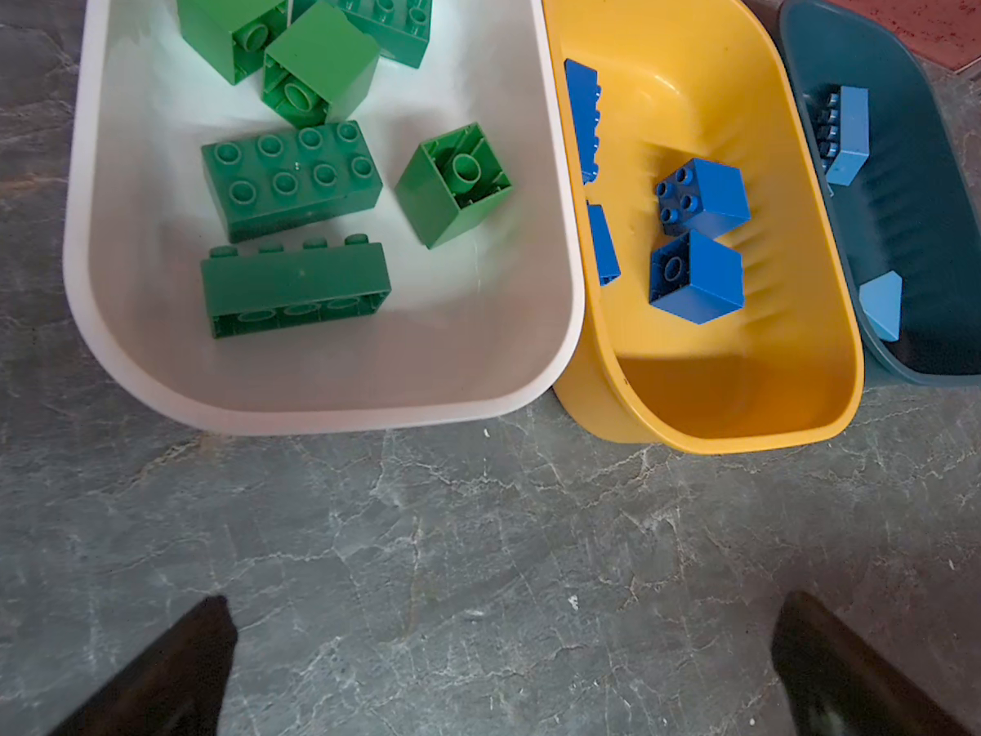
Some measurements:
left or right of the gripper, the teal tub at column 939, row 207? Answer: right
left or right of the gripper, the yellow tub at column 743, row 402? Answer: right
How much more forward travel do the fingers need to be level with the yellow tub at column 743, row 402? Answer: roughly 7.7 inches
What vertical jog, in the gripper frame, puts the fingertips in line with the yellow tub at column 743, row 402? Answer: down by 3.8 inches
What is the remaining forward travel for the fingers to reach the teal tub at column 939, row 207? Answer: roughly 12.5 inches
